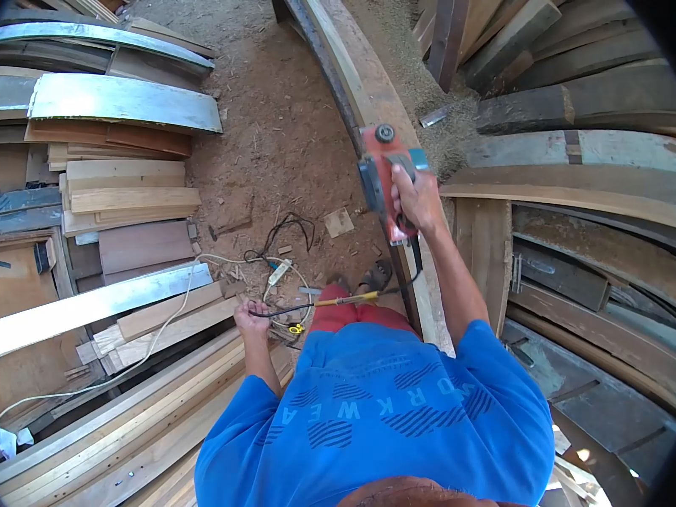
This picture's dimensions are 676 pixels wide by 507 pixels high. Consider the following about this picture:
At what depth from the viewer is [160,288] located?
1099 millimetres

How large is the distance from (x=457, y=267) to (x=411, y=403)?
9.55 inches

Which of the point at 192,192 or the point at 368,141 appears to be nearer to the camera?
the point at 368,141

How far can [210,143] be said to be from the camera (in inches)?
51.88

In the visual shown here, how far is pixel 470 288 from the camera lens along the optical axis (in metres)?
0.402

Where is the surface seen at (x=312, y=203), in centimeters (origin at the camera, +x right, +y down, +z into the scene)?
(-13.2, -26.1, 134.1)

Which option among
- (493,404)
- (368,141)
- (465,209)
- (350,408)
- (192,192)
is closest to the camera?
(493,404)

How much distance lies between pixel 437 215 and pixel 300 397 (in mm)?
361

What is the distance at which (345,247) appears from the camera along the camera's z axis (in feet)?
4.484

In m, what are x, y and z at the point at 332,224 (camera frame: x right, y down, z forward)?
(-0.026, -0.150, 1.355)

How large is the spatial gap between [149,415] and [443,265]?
1.097 meters

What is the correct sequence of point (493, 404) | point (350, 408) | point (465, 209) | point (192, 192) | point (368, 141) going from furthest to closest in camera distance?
1. point (192, 192)
2. point (465, 209)
3. point (368, 141)
4. point (350, 408)
5. point (493, 404)

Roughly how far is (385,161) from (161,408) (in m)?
1.133

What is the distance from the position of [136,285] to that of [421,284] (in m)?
1.203

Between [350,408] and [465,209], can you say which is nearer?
[350,408]

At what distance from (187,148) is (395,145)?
1.365 metres

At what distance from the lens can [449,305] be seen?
0.426 metres

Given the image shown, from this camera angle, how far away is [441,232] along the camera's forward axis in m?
0.419

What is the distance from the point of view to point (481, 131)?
87.9 cm

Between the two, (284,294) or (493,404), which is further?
(284,294)

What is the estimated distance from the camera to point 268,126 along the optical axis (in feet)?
4.350

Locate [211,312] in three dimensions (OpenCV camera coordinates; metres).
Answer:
(-0.653, 0.308, 1.219)

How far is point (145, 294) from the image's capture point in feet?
3.275
